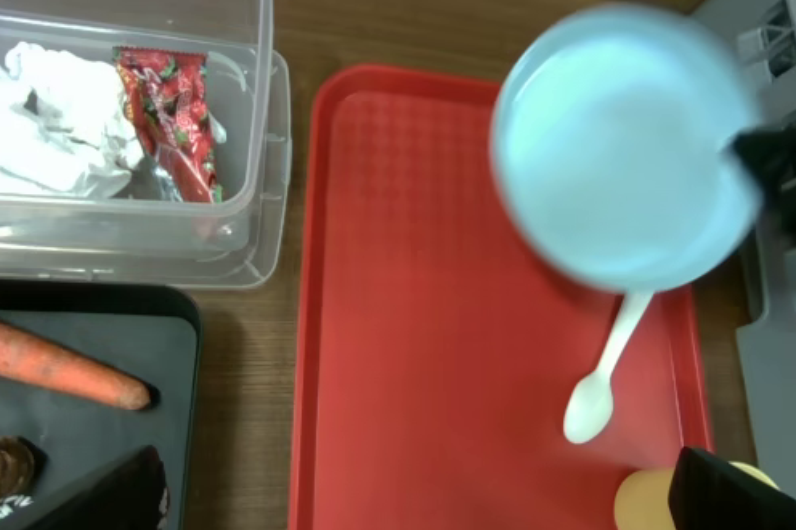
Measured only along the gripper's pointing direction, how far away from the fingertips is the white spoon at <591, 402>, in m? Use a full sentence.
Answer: Along the tool axis, the white spoon at <591, 402> sits beyond the tool tip by 0.231 m.
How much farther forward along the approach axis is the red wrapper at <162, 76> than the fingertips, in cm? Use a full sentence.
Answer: The remaining forward travel before the fingers are even with the red wrapper at <162, 76> is 28.7 cm.
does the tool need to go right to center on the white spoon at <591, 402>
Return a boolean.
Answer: True
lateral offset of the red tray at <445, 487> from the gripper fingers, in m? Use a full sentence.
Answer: The horizontal offset in the image from the tool tip to the red tray at <445, 487> is 0.015 m to the right.
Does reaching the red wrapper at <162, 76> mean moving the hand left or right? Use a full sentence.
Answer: With the gripper as reference, the red wrapper at <162, 76> sits to the left.
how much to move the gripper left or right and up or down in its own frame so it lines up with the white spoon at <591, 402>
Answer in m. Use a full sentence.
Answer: The in-plane displacement from the gripper axis to the white spoon at <591, 402> amounts to 0.122 m to the right and 0.166 m down.
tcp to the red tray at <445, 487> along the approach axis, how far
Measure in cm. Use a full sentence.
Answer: The approach-axis offset between the TCP and the red tray at <445, 487> is 17.8 cm.
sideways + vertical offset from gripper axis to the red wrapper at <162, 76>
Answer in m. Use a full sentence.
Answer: The alignment correction needed for the red wrapper at <162, 76> in gripper coordinates is 0.167 m to the left and 0.049 m up.
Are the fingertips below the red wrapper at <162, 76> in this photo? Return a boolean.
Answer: True.
